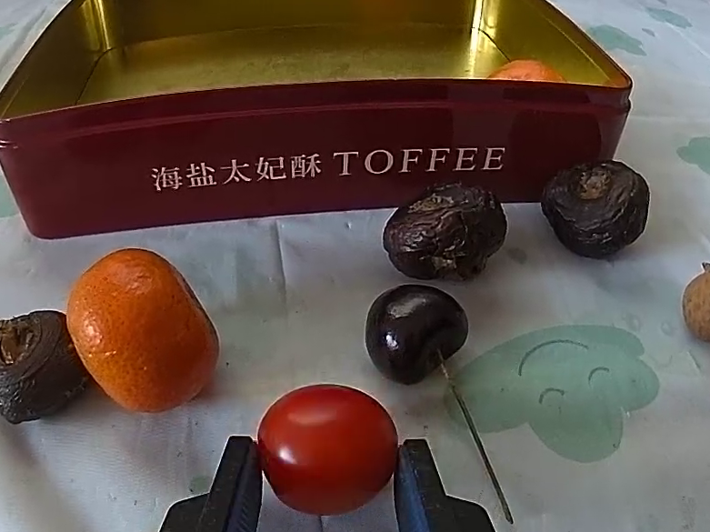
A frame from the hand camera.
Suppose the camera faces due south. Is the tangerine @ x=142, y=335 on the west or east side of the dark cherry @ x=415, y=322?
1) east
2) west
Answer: 1)
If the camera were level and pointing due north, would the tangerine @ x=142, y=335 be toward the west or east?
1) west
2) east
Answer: 1)
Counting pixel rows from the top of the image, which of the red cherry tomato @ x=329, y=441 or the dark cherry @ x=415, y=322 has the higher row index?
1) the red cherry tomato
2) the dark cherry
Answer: 1)
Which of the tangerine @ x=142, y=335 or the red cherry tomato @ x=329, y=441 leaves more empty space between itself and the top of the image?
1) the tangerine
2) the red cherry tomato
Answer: 2)
